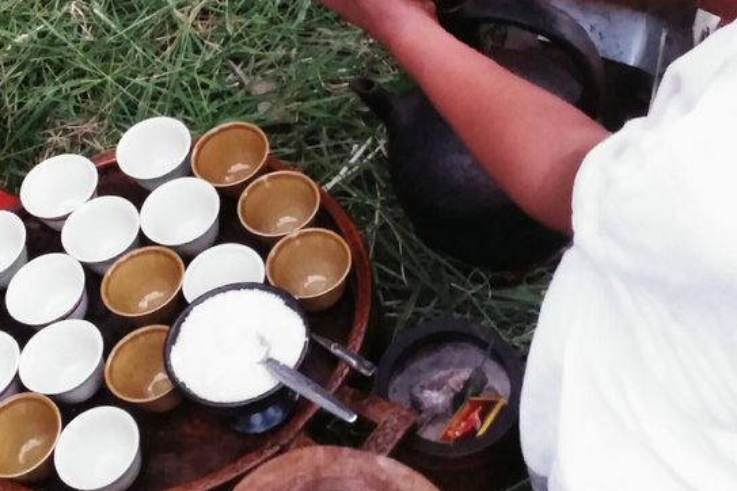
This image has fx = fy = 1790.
### What depth would a depth sensor at the camera report for the clay pot at (452, 168)? No need to be exact.
1.5 m

### does the bowl of white sugar at (238, 353) sit further than 3 m away from the lens
no

### Camera distance of the small black bowl at (473, 453)? No need to be exact.
1.4 m

### Compare the depth of the surface at (59, 115) and the surface at (135, 303). Which is farther?
the surface at (59, 115)

### am i right that the wooden bowl at (186, 430) is further from camera than the surface at (614, 351)
yes

### Give me the range from the camera to the surface at (240, 194). No need to be exact.
1.6 m

### Next, the distance between the bowl of white sugar at (238, 353) and the surface at (240, 194). No need to be exact.
0.2 m

